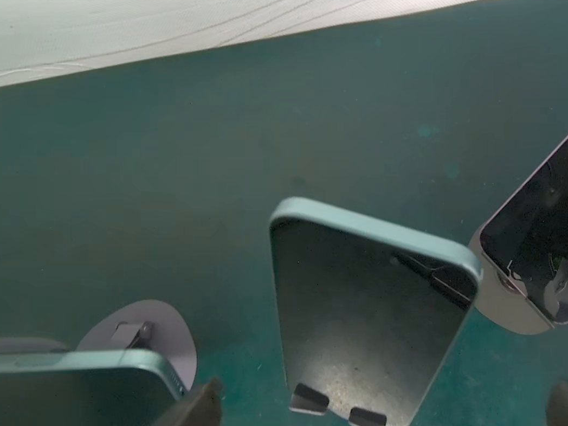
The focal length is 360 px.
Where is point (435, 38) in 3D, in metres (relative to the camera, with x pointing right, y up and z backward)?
(0.155, 0.168, -0.342)

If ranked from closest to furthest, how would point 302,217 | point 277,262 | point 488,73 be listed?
point 302,217 → point 277,262 → point 488,73

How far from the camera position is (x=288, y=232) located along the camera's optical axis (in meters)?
0.122

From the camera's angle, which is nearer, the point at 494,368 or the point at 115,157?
the point at 494,368

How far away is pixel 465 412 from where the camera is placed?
0.767 feet

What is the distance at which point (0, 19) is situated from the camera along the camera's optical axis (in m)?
0.377

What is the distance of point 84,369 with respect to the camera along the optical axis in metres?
0.192

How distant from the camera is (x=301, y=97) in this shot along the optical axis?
353 millimetres

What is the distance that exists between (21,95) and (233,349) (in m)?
0.313

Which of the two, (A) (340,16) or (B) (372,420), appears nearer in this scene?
(B) (372,420)

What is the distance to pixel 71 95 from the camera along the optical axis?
409mm

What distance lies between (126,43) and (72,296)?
0.224 meters

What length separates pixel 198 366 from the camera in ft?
0.957

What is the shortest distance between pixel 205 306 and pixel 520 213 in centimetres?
23.3

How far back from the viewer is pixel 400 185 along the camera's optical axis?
0.299 m

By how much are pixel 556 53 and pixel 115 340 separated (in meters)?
0.443

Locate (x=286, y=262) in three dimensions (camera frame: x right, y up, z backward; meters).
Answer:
(0.003, -0.016, -0.132)

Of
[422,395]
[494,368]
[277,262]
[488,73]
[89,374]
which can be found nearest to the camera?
[277,262]

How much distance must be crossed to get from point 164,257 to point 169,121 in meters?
0.121

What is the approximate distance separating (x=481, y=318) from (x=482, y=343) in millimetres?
17

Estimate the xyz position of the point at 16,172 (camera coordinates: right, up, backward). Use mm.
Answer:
(-218, 35, -389)

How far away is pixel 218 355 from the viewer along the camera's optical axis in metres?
0.291
